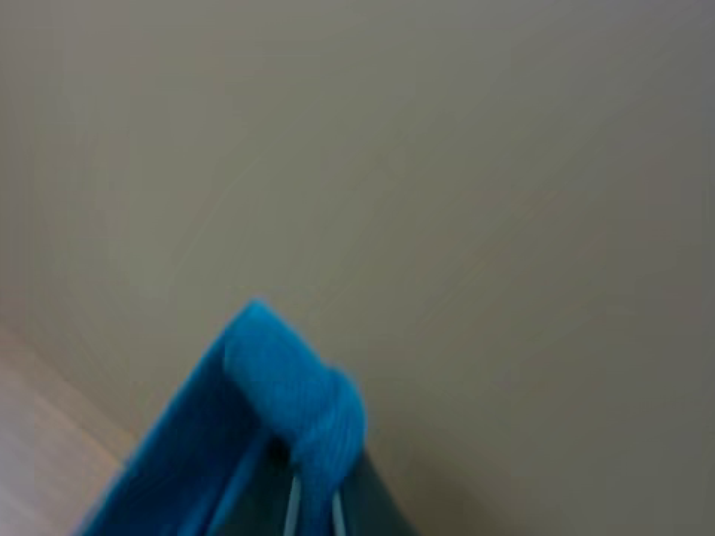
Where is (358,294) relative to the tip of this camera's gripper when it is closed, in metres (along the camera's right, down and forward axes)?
(0.008, -0.017, 0.220)

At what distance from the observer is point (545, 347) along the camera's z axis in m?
0.282

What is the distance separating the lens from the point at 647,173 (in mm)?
229

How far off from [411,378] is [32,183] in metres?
0.352

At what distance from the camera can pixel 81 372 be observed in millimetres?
481

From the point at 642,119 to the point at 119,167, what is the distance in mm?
328

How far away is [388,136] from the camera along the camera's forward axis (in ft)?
0.871

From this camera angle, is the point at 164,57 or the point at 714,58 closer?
the point at 714,58

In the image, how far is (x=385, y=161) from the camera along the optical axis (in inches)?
10.70

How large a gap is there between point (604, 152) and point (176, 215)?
272 mm

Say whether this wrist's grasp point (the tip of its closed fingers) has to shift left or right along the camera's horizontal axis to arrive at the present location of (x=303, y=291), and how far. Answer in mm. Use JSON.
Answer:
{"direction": "left", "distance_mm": 30}

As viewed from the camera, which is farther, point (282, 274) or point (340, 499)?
point (282, 274)

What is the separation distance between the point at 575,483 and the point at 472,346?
11.1 centimetres

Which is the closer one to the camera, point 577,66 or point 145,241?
point 577,66

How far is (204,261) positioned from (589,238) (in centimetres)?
25.3

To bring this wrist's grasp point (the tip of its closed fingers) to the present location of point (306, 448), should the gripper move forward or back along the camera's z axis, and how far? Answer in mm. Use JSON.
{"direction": "back", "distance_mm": 20}

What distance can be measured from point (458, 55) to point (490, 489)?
278 mm

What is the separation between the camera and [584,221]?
0.247m

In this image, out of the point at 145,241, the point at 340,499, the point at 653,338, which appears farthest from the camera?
the point at 145,241

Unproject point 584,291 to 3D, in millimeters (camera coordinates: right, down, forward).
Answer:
(118, 12, 261)

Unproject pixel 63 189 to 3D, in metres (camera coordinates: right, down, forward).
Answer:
(-0.243, -0.065, 0.380)

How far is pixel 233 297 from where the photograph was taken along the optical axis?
360 mm

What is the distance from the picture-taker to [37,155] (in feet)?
1.227

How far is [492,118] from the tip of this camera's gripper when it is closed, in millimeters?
197

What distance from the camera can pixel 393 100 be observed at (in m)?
0.256

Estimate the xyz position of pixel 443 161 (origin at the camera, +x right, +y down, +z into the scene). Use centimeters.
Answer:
(4.5, -5.6, 26.0)

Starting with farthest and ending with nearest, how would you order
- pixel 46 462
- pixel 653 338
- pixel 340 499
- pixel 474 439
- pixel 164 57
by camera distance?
1. pixel 46 462
2. pixel 474 439
3. pixel 164 57
4. pixel 653 338
5. pixel 340 499
